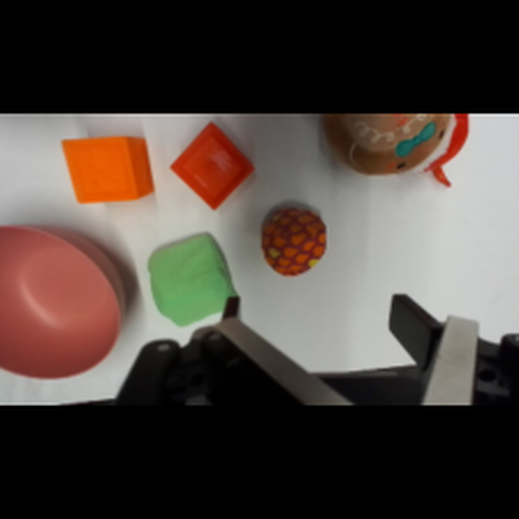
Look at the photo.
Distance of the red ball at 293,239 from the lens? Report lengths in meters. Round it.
0.27 meters.
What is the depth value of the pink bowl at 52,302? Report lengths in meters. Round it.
Its depth is about 0.34 meters.
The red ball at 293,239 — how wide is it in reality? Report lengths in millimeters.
Somewhere near 62 millimeters.
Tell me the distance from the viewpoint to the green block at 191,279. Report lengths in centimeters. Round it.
30 centimeters, roughly.
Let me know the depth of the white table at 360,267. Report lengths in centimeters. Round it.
34 centimeters from the camera.
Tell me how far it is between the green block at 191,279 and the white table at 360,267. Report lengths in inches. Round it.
I get 8 inches.
